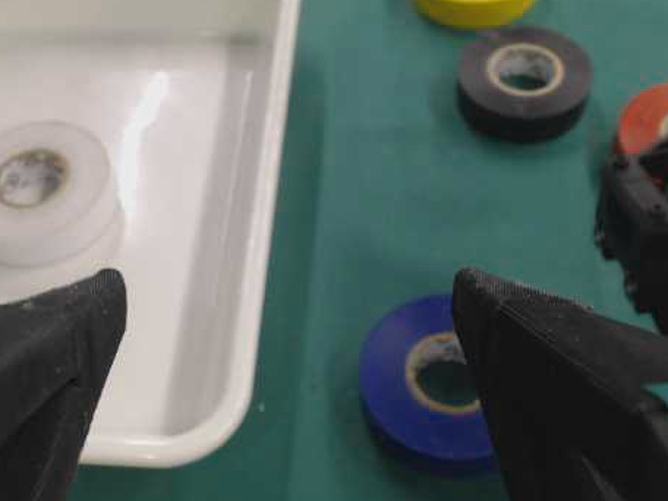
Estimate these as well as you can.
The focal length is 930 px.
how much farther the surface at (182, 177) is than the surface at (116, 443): 12.5 centimetres
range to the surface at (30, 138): 45.5 centimetres
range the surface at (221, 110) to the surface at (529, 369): 38.5 centimetres
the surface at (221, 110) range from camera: 49.5 centimetres
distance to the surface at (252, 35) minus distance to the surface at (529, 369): 39.0 centimetres
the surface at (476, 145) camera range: 47.7 centimetres
